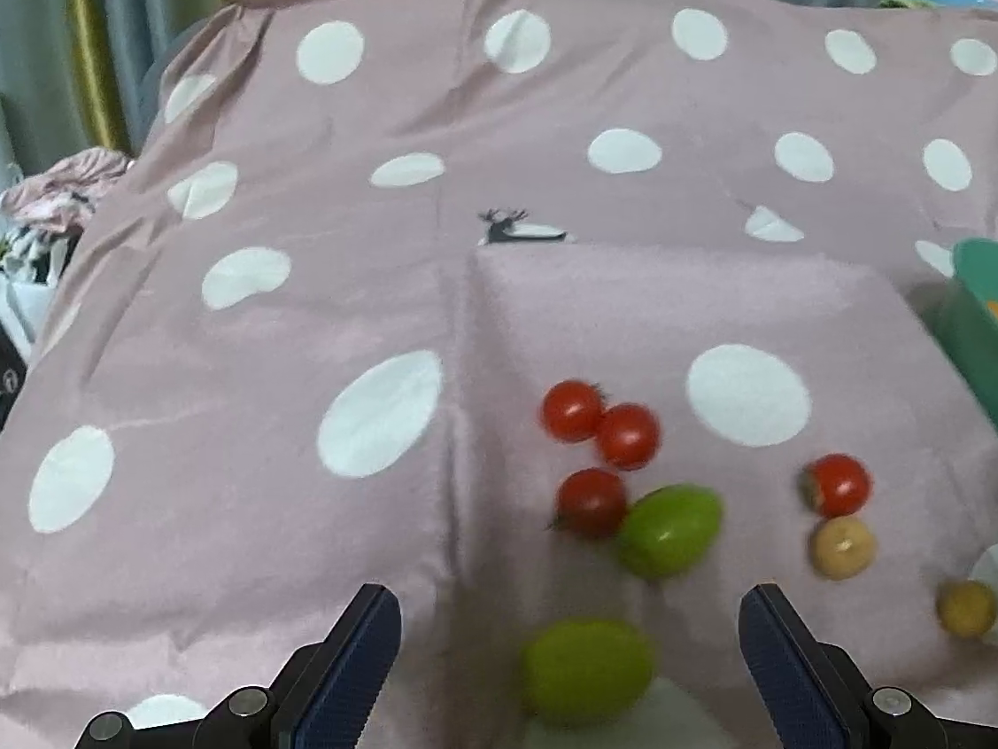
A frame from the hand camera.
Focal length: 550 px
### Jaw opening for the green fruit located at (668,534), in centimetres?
Maybe 3.3 cm.

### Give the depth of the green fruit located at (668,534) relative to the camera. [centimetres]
I'd say 19.2 cm.

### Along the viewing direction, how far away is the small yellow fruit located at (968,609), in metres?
About 0.180 m.

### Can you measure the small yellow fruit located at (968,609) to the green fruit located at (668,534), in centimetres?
It comes to 13.9 cm.

